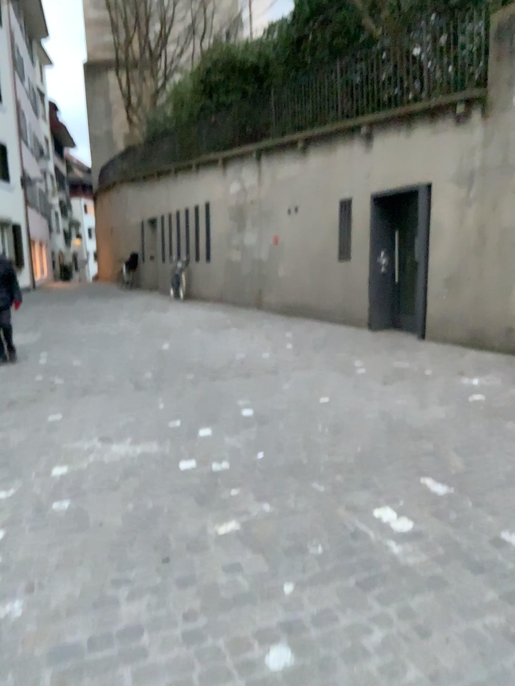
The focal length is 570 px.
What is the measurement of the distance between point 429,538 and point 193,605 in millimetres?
1047

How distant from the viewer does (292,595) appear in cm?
212

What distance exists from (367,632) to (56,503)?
1.92 m

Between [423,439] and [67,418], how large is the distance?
286 centimetres

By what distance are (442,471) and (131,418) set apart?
2521 mm

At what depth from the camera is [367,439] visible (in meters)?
3.80

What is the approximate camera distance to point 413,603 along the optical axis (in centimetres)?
203

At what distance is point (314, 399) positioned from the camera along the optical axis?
476cm

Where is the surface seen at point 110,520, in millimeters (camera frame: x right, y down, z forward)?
(-735, 927, 2877)

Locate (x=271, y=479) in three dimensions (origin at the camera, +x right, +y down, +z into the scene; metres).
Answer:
(0.08, 0.82, 3.24)

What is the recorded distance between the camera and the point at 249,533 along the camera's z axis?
2633mm

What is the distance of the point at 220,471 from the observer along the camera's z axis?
3.42 metres

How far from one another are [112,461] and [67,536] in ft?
3.24

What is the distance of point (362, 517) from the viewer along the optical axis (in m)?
2.70

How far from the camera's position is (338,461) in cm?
346

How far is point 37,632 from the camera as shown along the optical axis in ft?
6.59

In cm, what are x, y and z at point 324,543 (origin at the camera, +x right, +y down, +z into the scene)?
(30, 90, 248)
